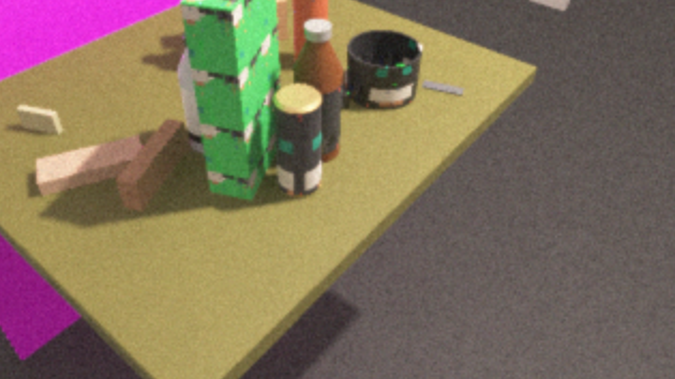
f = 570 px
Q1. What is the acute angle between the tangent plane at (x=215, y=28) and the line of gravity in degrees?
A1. 0

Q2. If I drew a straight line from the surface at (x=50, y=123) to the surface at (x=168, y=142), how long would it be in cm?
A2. 19.2

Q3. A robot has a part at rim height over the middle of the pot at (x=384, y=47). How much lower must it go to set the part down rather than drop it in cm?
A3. 6.9

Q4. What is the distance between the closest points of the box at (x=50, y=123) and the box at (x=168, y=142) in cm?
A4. 15.8

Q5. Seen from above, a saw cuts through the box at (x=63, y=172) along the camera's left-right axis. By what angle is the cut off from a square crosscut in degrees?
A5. 64

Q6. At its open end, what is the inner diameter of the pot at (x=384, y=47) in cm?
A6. 10.2

